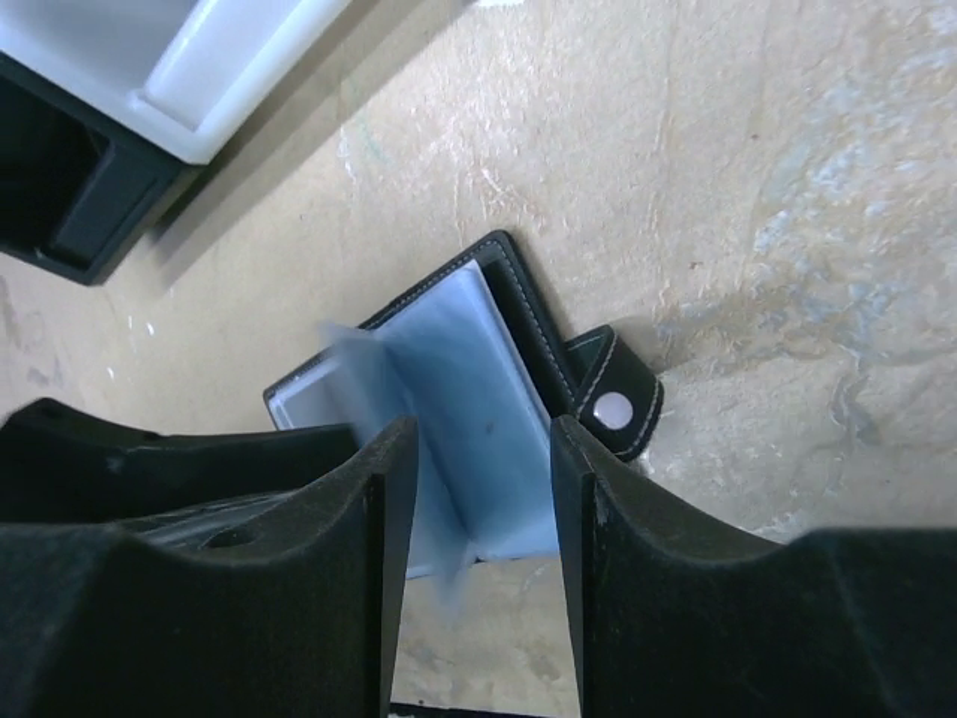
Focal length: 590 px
Q: How far must I push the gripper forward so the fingertips line up with the card holder @ (x=589, y=377)? Measure in metres. Digits only.
A: 0.018
Q: How far left or right should I steer the arm to line up with the card holder @ (x=589, y=377)? Measure in metres. Digits only. Count right as positive.
A: +0.029
